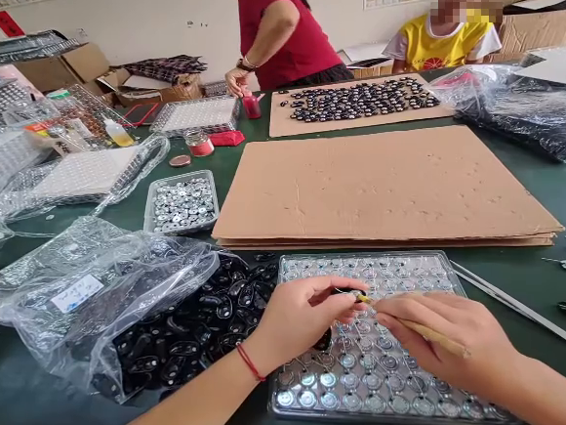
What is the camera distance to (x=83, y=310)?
0.35 metres

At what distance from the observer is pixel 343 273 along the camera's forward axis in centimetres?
37.0

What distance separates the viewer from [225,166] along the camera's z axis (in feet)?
2.20

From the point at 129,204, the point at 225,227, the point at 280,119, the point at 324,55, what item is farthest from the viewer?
the point at 324,55

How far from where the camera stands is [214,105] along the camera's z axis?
2.539 feet

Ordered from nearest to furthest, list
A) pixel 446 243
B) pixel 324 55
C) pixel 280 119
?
pixel 446 243
pixel 280 119
pixel 324 55

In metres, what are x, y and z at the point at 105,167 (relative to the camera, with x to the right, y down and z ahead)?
(-0.379, -0.127, 0.623)

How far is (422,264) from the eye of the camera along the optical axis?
1.195 feet

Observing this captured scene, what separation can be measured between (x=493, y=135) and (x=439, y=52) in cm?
84.0

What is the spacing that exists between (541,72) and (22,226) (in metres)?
1.12

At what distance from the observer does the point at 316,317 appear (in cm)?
24.9

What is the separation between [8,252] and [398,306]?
62.4 centimetres

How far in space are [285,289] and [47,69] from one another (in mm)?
2221

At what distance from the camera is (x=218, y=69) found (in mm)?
1913

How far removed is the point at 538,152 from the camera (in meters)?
0.50

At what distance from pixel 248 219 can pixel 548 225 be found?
36.1 centimetres

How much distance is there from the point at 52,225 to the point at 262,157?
424 mm

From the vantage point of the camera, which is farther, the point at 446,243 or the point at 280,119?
the point at 280,119

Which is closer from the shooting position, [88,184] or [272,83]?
[88,184]

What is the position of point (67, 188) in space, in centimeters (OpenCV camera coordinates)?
(-42.6, -6.4, 58.0)

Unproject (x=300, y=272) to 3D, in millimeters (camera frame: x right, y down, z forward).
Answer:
(20, 94, 381)

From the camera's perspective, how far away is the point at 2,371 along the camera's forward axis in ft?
1.18

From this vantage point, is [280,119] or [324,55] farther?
[324,55]
